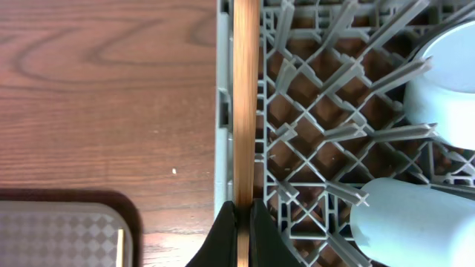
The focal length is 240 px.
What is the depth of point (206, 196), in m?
0.280
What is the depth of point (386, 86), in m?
0.240
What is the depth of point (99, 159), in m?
0.295
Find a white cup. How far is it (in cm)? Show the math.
Location: (439, 96)
Opposite edges: (439, 34), (439, 140)
Span in pixels = 140 - 34 = 106 px
Actual span ~ 9.2 cm
Depth = focal length * actual span / span in pixels = 240 * 9.2 / 106 = 20.8 cm
